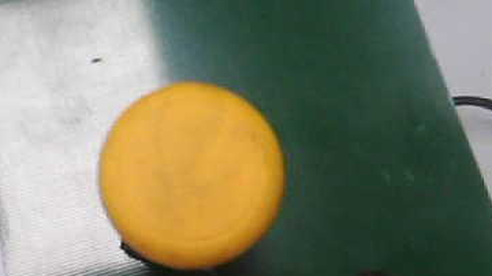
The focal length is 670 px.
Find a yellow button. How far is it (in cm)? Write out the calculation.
Pixel: (193, 170)
Opposite edges: (192, 82), (192, 268)
Size in the image = 268 - 82 = 186 px
Actual size ≈ 3.6 cm
Depth = focal length · actual size / size in the image = 670 · 3.6 / 186 = 13.0 cm
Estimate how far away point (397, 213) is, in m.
0.204
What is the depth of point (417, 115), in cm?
20.9
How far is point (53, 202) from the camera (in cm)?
20.7
